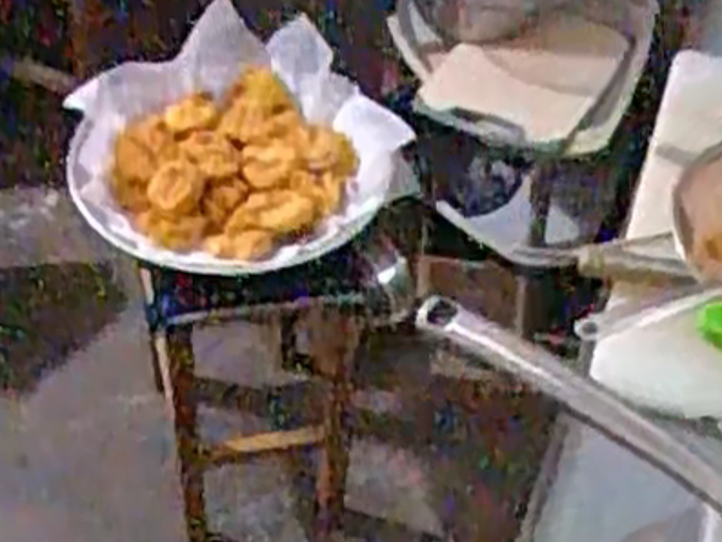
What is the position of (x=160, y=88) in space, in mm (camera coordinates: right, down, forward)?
(-244, -222, 1533)

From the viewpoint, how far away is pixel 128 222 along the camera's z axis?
1305 millimetres

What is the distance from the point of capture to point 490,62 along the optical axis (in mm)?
1777

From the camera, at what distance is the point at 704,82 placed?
4.336 feet

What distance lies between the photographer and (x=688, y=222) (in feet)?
3.821

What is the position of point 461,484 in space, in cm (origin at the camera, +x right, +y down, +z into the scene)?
(14.7, 31.8, 187.5)

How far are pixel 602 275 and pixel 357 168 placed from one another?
0.405m

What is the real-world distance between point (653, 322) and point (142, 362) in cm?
111.6

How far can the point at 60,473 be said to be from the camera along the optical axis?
1.894 m

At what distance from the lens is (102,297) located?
201.2cm

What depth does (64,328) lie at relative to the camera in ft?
6.472

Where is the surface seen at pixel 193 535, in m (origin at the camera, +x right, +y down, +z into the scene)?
(-0.243, 0.384, 1.804)

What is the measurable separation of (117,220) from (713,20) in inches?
30.75

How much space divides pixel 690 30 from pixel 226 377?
0.838 m

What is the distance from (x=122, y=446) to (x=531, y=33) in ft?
2.853

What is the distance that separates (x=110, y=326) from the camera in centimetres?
196.1

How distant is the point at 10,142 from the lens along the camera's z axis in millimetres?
2095
